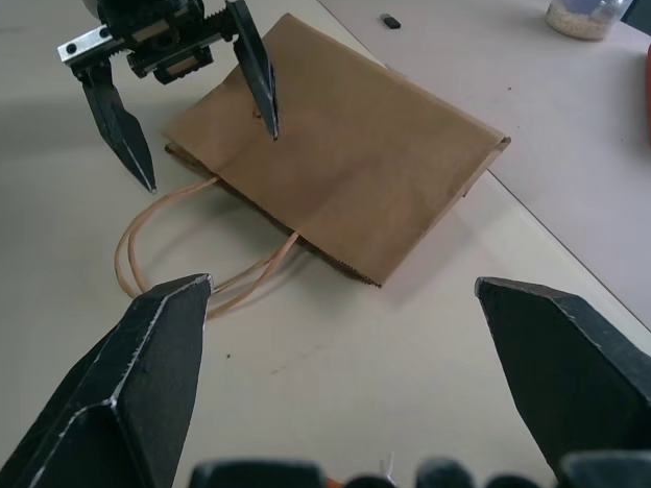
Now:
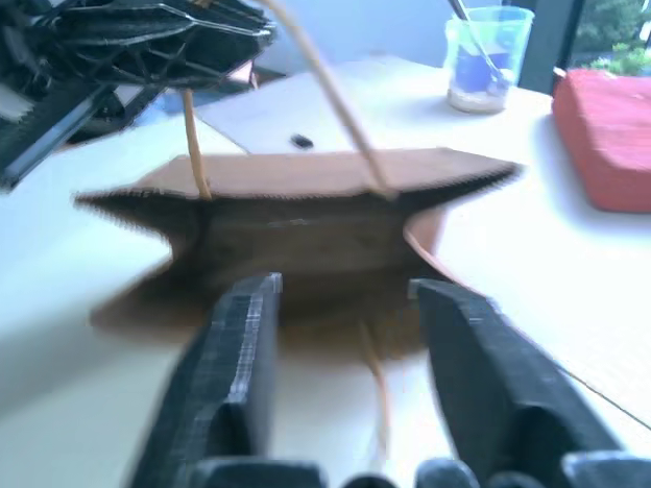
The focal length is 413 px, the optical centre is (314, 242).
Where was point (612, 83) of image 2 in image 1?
out of view
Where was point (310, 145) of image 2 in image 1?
[396, 28]
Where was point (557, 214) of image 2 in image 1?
[615, 145]
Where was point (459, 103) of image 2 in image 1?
[555, 22]
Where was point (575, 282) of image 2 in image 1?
[609, 200]
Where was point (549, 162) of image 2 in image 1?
[625, 99]
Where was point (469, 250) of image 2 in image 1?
[524, 153]
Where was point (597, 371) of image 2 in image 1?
[601, 267]
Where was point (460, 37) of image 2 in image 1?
out of view
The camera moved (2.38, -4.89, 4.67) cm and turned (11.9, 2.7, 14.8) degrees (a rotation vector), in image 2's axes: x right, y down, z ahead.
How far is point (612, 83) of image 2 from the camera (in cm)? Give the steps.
Match in image 1: out of view, so can't triangulate
Depth by eye ≈ 44.8 cm
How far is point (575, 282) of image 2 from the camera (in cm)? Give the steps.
Match in image 1: (609, 200)
Lens distortion: small
Without the rotation = (609, 200) rotated by (-11.9, -2.7, -14.8) degrees = (567, 217)
Parallax in y = 217 - 282 = -65 px
Pixels from centre = 217 - 242 = -25 px
Depth = (focal length * move down - pixels from centre * move ahead) / parallax = (413 * (-4.89) - (-25) * 4.67) / (-65) = (-2019.57 - (-116.75)) / (-65) = -1902.82 / (-65) = 29.3 cm
